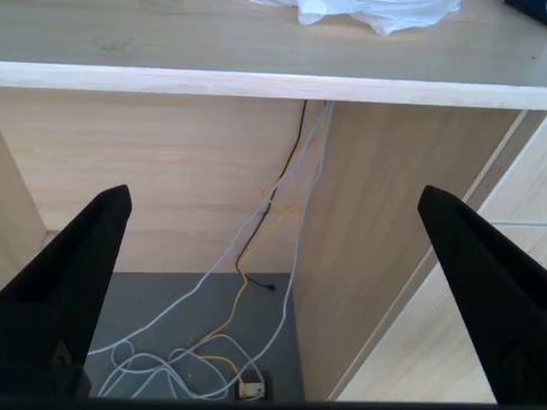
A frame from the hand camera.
- What depth would a depth sensor at the camera report for the spot at pixel column 474, row 170? No need to be exact.
- 38 centimetres.
- Tell me the distance between the spot at pixel column 474, row 170 and the spot at pixel column 409, row 98. No need to be exact.
- 17 centimetres.
- What's the distance from my viewpoint to the spot at pixel column 409, row 98? No need to be exact.
- 26 centimetres.
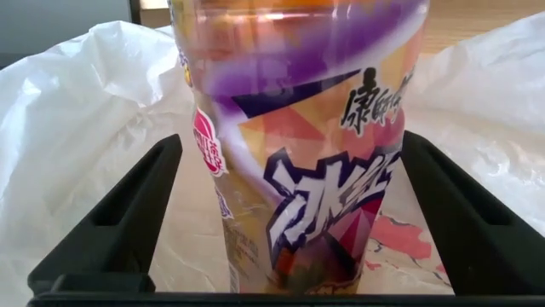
- What depth would a depth sensor at the camera report for the spot at pixel column 427, row 251? No need to be exact.
- 19 centimetres.
- Tell me the distance between the spot at pixel column 122, row 276 and the spot at pixel column 52, row 31. No need to be exact.
- 40 centimetres.
- What's the distance from my viewpoint to the spot at pixel column 190, row 208? No need to be exact.
- 20 centimetres.
